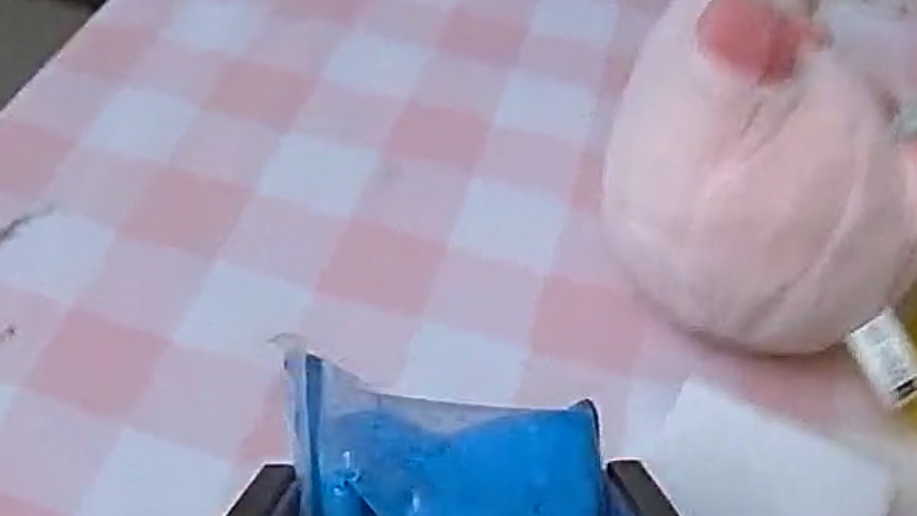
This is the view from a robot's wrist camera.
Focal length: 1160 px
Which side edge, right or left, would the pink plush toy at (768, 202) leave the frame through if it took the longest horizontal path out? left
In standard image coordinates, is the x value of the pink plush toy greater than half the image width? yes
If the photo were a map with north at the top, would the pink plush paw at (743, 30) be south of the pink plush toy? no
